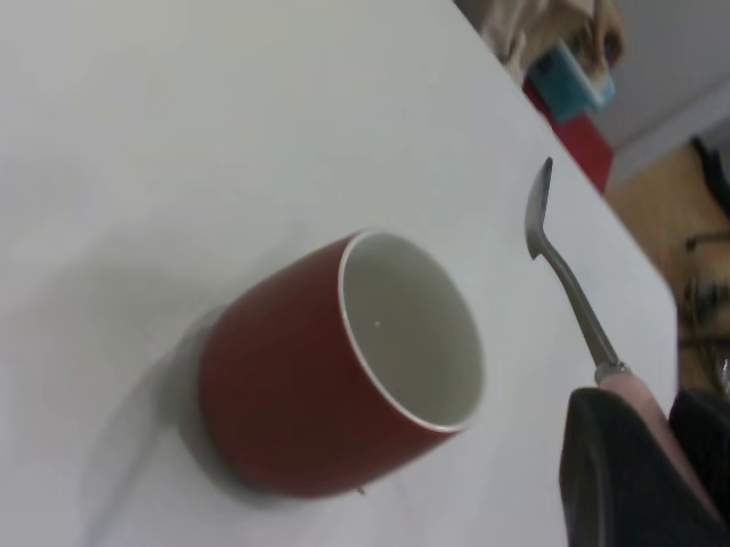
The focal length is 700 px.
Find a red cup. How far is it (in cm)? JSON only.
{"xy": [340, 369], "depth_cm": 22.6}
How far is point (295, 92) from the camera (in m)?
0.420
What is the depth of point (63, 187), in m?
0.278
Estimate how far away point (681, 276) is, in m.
3.068
